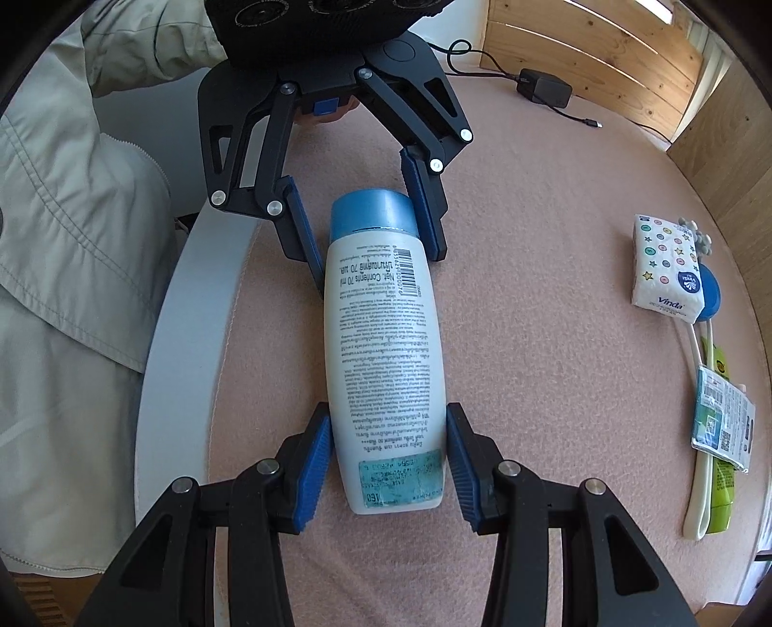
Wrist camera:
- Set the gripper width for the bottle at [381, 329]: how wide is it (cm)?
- 4.4 centimeters
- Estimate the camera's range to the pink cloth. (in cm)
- 13.2 centimeters
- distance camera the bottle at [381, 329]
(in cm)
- 10.6 centimeters
